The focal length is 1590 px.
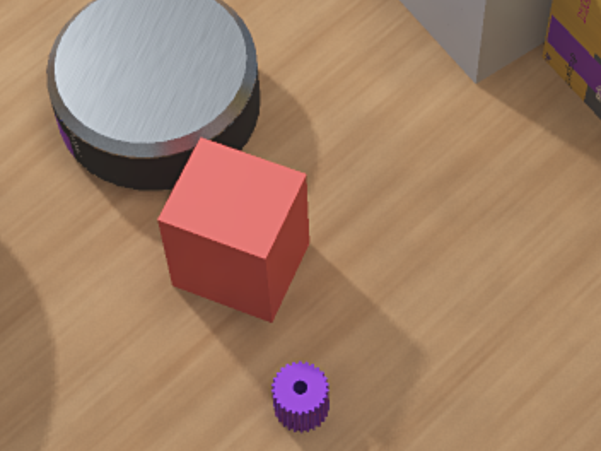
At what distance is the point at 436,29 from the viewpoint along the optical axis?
667 mm

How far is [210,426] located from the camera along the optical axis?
594mm

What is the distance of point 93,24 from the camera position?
0.641m

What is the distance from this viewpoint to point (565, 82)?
66.2cm

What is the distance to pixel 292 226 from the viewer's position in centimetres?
59.0

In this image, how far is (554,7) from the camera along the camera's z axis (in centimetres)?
63.5
